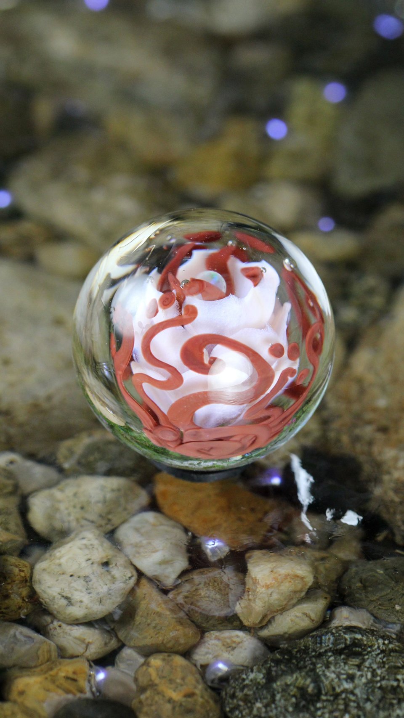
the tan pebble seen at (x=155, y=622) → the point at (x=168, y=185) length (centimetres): 12.5
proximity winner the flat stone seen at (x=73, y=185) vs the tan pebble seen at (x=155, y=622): tan pebble
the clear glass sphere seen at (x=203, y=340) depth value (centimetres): 12.6
